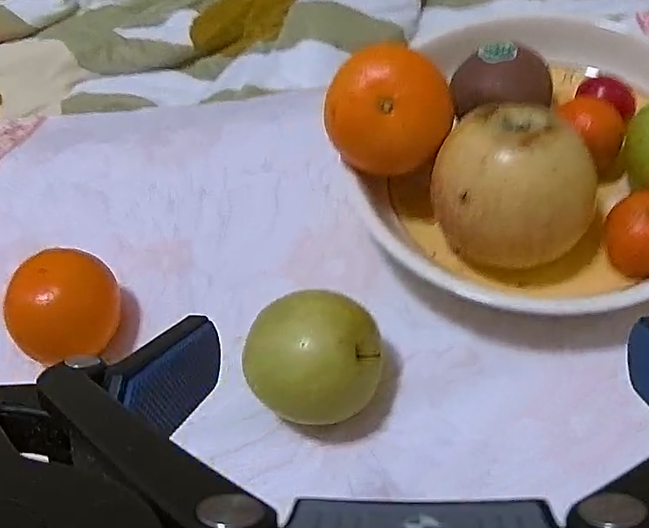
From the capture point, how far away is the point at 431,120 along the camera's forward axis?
27.2cm

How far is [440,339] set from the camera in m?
0.279

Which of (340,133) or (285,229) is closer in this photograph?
(340,133)

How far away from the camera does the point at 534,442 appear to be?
0.244 m

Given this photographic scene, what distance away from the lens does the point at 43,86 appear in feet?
2.478

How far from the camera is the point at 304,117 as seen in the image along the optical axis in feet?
1.242

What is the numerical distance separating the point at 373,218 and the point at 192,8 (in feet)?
2.048

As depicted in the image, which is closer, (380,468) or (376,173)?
(380,468)

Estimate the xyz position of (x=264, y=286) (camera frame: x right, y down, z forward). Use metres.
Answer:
(-0.029, 0.011, 0.314)

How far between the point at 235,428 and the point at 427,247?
12.0 cm

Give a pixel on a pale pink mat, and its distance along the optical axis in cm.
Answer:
[201, 209], 35.0 cm

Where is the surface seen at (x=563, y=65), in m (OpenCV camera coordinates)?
(0.139, -0.115, 0.350)

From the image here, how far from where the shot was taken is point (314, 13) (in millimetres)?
669

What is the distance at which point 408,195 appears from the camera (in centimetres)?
31.7

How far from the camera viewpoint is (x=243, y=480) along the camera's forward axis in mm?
261

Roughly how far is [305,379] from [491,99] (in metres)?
0.165

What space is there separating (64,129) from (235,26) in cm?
37.0

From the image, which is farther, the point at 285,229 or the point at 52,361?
the point at 285,229
